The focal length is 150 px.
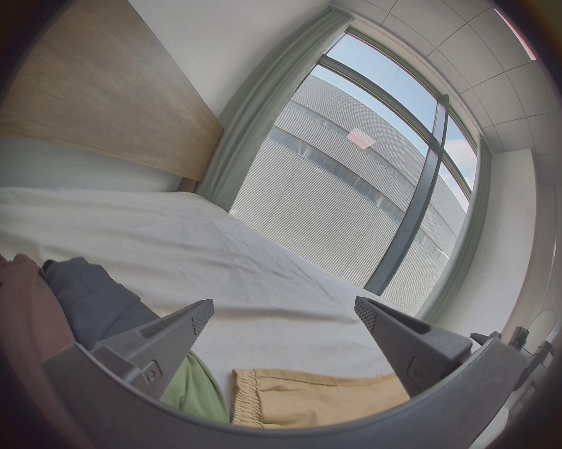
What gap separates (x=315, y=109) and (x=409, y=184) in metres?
1.080

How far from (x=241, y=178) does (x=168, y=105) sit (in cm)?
59.2

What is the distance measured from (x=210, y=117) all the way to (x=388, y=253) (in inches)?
65.28

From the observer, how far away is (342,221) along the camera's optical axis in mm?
1129

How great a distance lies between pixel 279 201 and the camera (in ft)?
3.568

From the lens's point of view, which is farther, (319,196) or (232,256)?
(319,196)

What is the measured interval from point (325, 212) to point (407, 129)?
125.1cm

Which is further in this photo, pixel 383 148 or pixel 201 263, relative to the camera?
pixel 383 148

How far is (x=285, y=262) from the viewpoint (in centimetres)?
68.5

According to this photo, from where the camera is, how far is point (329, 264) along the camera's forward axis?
3.816 ft

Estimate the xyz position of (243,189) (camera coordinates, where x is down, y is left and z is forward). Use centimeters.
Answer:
(-25.3, 27.1, 106.1)

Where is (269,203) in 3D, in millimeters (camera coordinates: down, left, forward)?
(-152, 84, 1085)

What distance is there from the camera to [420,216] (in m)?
1.011

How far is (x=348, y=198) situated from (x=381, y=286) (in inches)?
30.97

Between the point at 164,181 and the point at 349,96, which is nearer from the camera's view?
the point at 164,181

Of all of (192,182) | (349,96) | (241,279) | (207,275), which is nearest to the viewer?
(207,275)

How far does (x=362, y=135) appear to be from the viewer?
41.58 inches

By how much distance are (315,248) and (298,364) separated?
97.5cm

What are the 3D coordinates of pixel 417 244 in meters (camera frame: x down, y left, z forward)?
(0.183, -1.237, 1.071)

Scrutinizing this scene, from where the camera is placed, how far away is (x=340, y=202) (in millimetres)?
1112

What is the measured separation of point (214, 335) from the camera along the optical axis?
0.179 metres

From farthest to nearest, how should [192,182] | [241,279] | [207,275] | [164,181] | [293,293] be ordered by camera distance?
[192,182] → [164,181] → [293,293] → [241,279] → [207,275]

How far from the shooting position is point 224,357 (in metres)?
0.154
